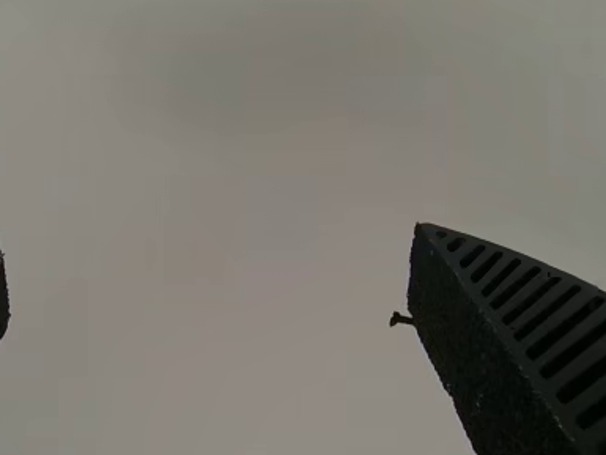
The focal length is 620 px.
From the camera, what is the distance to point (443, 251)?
0.112m

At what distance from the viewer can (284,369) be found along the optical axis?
26.8cm

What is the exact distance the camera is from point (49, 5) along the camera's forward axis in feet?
1.131

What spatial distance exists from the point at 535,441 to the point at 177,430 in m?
0.216

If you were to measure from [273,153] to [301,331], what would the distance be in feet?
0.280

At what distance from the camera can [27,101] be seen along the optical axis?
33.0 centimetres

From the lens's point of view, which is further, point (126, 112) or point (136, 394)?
point (126, 112)

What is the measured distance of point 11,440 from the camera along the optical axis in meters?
0.280

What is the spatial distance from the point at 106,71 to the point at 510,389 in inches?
11.56

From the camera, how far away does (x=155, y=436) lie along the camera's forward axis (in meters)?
0.268

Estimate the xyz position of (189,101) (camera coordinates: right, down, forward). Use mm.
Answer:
(-58, -64, 312)

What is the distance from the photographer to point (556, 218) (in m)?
0.267

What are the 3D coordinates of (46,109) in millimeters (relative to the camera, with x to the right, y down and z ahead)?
(-139, -64, 326)

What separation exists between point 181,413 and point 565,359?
0.215 meters

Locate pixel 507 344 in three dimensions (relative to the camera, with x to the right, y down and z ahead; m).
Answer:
(0.028, 0.016, 0.088)

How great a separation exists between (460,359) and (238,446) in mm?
182

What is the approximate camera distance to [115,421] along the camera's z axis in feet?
0.897

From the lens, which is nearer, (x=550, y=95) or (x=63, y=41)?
(x=550, y=95)

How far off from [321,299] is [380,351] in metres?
0.033

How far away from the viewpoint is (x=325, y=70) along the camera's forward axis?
0.303m

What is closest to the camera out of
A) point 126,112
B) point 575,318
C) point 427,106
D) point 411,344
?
point 575,318

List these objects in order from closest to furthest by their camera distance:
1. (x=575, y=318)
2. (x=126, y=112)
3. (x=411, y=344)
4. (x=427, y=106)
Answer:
1. (x=575, y=318)
2. (x=411, y=344)
3. (x=427, y=106)
4. (x=126, y=112)
